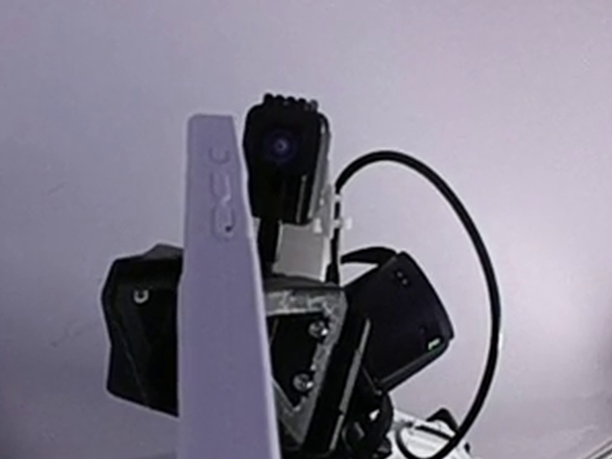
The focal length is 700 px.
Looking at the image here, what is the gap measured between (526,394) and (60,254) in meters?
0.566

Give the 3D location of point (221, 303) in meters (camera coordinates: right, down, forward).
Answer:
(-0.011, 0.010, 0.095)

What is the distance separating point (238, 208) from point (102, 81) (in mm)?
648

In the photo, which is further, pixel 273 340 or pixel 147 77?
pixel 147 77

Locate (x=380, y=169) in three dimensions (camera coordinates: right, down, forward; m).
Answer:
(0.082, -0.066, 0.776)

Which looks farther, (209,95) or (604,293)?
(604,293)

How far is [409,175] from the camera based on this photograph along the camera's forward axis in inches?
30.77

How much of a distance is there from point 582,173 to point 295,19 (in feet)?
1.276

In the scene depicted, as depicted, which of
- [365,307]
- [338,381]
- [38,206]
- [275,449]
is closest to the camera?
[275,449]

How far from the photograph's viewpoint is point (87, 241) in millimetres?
715

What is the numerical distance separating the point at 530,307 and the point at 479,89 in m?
0.262

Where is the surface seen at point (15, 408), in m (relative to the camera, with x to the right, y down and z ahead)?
(-0.314, 0.196, 0.703)

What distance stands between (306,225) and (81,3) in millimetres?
529

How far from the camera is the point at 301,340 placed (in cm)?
25.7

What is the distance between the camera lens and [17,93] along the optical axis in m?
0.696

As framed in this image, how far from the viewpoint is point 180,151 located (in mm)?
730

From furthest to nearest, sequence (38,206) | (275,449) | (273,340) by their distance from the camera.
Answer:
(38,206) > (273,340) > (275,449)

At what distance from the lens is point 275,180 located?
302 millimetres

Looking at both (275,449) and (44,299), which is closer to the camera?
(275,449)

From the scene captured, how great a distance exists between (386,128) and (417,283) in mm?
435

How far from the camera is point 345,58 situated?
76.0 cm

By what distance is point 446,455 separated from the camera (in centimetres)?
52.3

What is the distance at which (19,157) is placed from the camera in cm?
69.8
